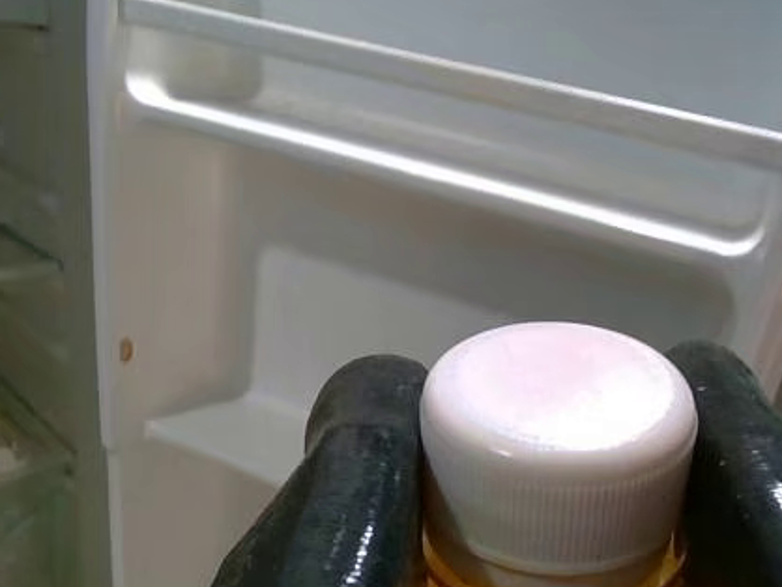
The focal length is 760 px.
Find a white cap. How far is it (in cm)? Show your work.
Position in the image: (560, 414)
Edge pixels: (422, 422), (688, 475)
Apparent size = √((688 − 422)² + (475 − 422)²) = 271 px
Physical size ≈ 2.6 cm
Depth = focal length × physical size ÷ apparent size = 760 × 2.6 ÷ 271 = 7.3 cm
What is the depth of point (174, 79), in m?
0.402
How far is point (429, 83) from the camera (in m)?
0.321
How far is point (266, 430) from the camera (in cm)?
48.8
